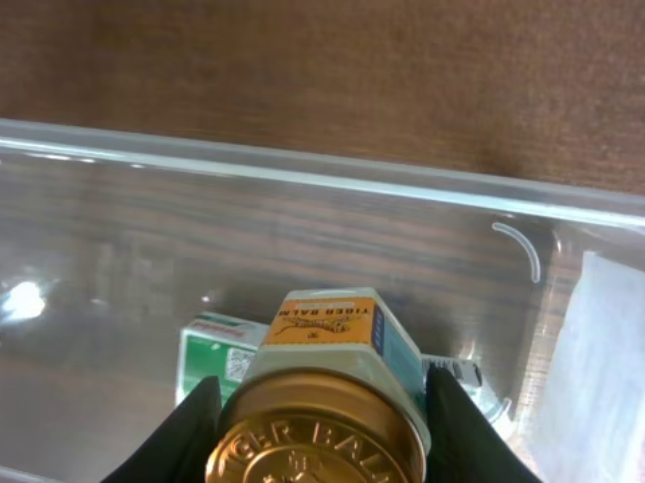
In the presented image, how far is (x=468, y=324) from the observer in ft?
0.650

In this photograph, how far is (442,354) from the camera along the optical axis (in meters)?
0.201

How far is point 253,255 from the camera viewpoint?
203 mm

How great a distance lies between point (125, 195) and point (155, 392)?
0.102 m

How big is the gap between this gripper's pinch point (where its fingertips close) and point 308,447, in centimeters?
2.6

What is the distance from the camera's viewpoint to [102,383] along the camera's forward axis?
0.730 ft

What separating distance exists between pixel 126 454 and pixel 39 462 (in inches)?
2.17

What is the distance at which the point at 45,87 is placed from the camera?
0.659 ft

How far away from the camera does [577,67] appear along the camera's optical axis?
0.584 feet

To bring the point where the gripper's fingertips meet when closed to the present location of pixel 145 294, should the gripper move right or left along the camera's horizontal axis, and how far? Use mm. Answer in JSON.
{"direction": "left", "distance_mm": 82}

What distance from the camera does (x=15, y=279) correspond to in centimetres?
21.8

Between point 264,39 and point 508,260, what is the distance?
143 mm

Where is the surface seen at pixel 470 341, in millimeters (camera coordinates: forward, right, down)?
(199, 66, 45)

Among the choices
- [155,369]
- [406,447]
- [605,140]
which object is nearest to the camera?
[406,447]

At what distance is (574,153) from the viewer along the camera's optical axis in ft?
0.601

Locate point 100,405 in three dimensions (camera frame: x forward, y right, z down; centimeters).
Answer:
(22.5, -11.9, 8.8)

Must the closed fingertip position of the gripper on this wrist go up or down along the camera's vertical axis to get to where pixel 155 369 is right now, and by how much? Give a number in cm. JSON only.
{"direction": "down", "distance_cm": 3.1}

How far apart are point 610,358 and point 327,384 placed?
17.5 cm

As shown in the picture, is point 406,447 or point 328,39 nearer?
point 406,447

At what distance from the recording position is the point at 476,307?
196 millimetres

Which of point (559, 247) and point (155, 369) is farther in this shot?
point (155, 369)

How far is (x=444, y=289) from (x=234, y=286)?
0.096 metres

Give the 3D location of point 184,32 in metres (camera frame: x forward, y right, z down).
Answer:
(0.191, -0.062, -0.094)

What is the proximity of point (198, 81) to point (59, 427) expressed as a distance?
0.199 meters

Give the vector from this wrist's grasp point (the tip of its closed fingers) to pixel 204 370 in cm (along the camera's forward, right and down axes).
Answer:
(8.5, -4.4, 2.0)

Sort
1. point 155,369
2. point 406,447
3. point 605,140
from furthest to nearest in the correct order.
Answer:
point 155,369 → point 605,140 → point 406,447
